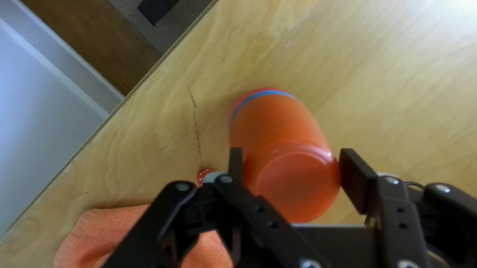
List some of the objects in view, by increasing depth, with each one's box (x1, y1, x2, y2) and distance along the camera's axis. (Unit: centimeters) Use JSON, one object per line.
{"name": "red polka dot object", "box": [197, 168, 215, 187], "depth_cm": 29.5}
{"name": "orange cloth", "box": [54, 205, 233, 268], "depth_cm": 31.1}

